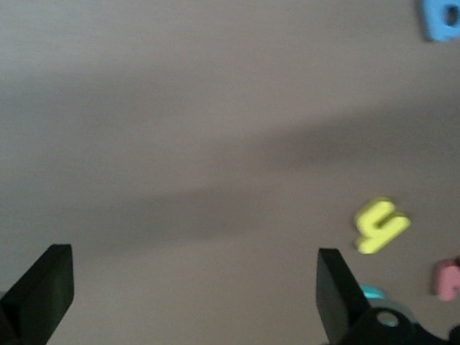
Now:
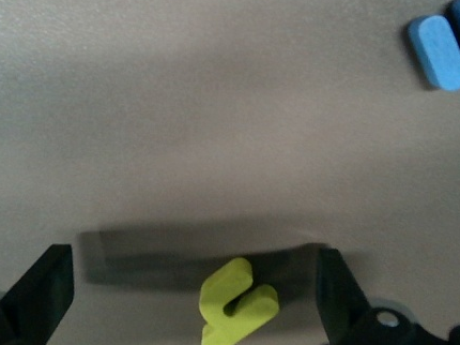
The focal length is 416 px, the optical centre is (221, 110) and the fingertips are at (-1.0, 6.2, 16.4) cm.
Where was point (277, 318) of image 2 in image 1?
[411, 228]
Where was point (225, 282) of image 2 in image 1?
[375, 209]
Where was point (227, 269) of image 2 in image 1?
[374, 203]
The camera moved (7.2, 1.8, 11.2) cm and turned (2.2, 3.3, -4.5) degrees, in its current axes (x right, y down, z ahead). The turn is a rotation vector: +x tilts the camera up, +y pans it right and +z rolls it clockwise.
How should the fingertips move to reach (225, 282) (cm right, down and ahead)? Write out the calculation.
In image 1: (375, 209)
Lens distortion: small
Corrected for the turn = (375, 209) rotated by (-2.2, -3.3, 4.5) degrees = (341, 235)
Parallax in x = 341 - 225 = 116 px
Pixels from centre = 341 - 221 = 120 px
Depth = (focal length * move right - pixels from centre * move ahead) / parallax = (416 * 7.2 - 120 * 11.2) / 116 = (2995.2 - 1344) / 116 = 1651.2 / 116 = 14.2 cm
Right of the camera = (x - centre x) * depth / focal length = (225 - 221) * 14.2 / 416 = 0.1 cm
Down from the camera = (y - centre y) * depth / focal length = (282 - 110) * 14.2 / 416 = 5.9 cm
Offset = (right, down, depth) - fingertips = (0.1, 5.9, 14.2) - (-1.0, 6.2, 16.4) = (1.1, -0.3, -2.2) cm
Would the fingertips close on that exact spot? yes
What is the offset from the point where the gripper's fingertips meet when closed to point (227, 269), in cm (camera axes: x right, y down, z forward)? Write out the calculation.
In image 1: (374, 203)
Lens distortion: small
Corrected for the turn = (374, 203) rotated by (-2.2, -3.3, 4.5) degrees = (340, 229)
Parallax in x = 340 - 227 = 113 px
Pixels from centre = 340 - 221 = 119 px
Depth = (focal length * move right - pixels from centre * move ahead) / parallax = (416 * 7.2 - 119 * 11.2) / 113 = (2995.2 - 1332.8) / 113 = 1662.4 / 113 = 14.7 cm
Right of the camera = (x - centre x) * depth / focal length = (227 - 221) * 14.7 / 416 = 0.2 cm
Down from the camera = (y - centre y) * depth / focal length = (269 - 110) * 14.7 / 416 = 5.6 cm
Offset = (right, down, depth) - fingertips = (0.2, 5.6, 14.7) - (-1.0, 6.2, 16.4) = (1.2, -0.6, -1.7) cm
Would the fingertips close on that exact spot? yes
